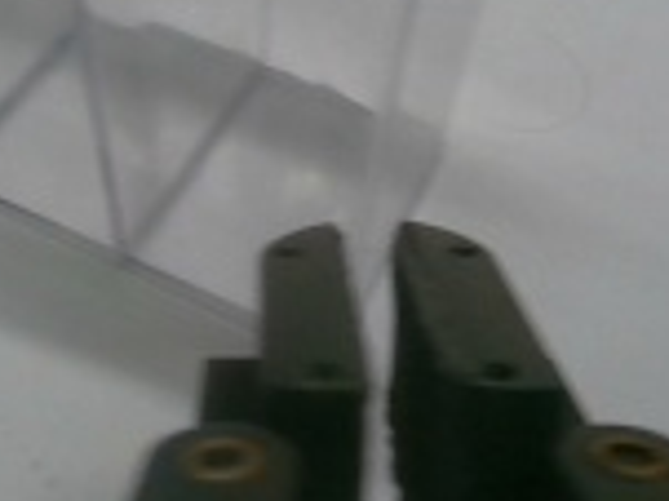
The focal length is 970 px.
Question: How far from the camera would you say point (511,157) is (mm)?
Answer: 200 mm

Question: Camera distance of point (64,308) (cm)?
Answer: 17.1 cm

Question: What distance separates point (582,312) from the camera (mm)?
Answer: 180 mm

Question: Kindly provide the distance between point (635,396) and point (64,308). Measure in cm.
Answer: 10.2 cm

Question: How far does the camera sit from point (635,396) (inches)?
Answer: 6.7 in

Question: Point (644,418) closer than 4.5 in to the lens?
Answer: No

